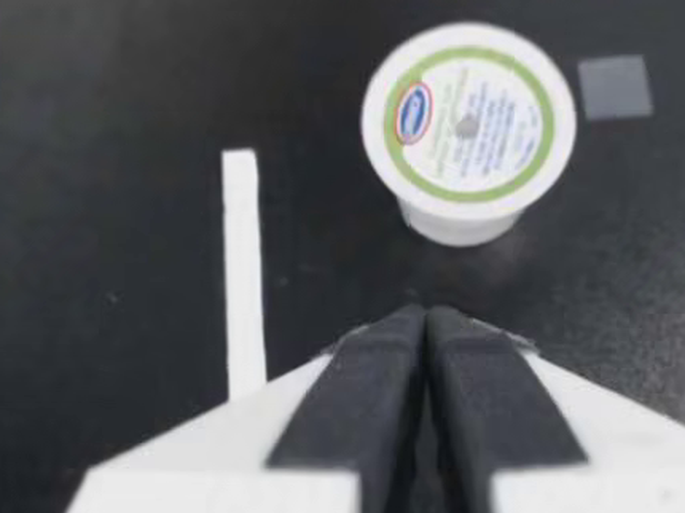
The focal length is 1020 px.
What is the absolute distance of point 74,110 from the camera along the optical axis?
0.283 meters

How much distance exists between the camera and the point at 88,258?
270mm

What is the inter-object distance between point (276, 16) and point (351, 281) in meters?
0.080

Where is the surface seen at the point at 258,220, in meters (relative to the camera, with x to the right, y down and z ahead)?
(-0.022, -0.009, 0.270)

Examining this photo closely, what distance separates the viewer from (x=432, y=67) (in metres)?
0.245

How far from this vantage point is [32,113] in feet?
0.930

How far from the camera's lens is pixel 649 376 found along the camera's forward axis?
0.251 meters

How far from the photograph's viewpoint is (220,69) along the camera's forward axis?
0.932 feet

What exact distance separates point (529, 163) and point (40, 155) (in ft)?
0.430

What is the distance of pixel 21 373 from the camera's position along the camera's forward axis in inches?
10.28

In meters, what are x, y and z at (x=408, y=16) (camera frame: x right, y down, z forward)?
(0.018, -0.067, 0.285)

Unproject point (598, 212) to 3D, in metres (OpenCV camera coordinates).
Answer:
(0.067, -0.012, 0.264)

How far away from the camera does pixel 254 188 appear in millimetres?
273

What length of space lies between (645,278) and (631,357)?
2.2cm

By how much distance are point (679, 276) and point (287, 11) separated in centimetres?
13.0

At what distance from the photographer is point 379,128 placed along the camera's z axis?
0.793ft

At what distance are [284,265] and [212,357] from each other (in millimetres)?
30
